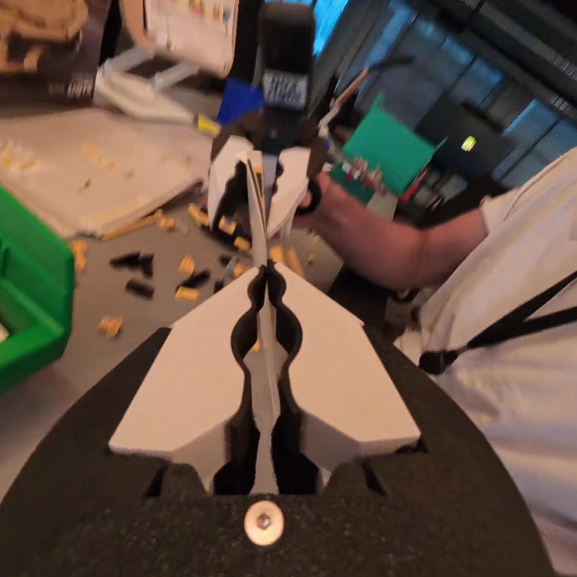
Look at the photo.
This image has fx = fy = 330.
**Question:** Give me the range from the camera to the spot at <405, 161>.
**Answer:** Approximately 168.4 centimetres.

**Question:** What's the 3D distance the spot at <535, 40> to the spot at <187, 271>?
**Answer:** Approximately 676.6 centimetres.

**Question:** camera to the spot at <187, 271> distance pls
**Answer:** Approximately 36.5 centimetres.

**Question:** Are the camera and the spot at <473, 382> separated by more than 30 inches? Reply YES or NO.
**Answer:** NO.

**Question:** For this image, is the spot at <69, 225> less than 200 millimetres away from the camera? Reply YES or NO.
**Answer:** NO.

